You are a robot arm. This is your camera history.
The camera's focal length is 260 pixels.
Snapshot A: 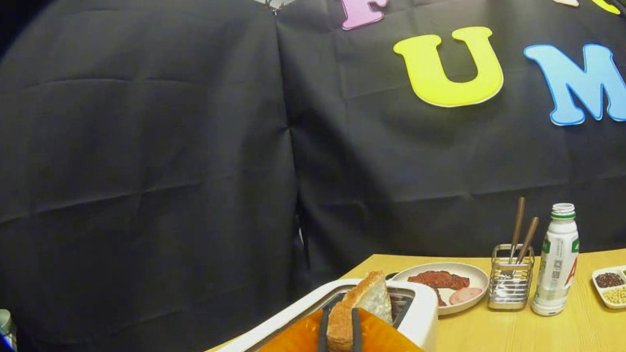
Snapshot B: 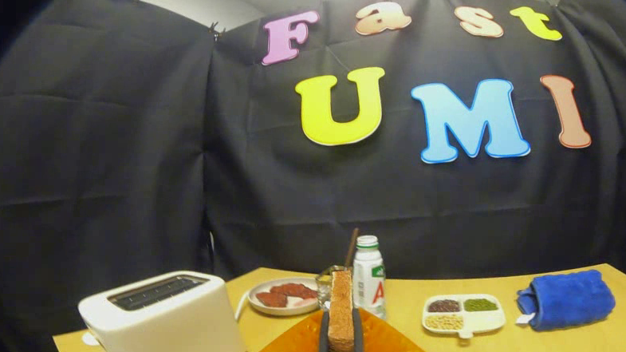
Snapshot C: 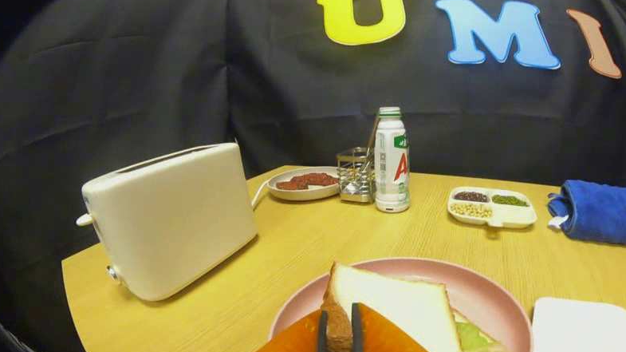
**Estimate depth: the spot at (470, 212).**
347 mm

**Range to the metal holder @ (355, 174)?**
491 mm

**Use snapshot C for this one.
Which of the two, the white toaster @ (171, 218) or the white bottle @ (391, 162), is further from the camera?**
the white bottle

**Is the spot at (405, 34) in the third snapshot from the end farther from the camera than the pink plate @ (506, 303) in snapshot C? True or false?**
true

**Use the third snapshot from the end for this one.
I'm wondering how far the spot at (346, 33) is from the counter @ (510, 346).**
1049 mm

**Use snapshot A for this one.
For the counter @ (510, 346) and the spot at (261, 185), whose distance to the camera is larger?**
the spot at (261, 185)

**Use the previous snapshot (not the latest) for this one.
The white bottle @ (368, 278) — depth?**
390 mm

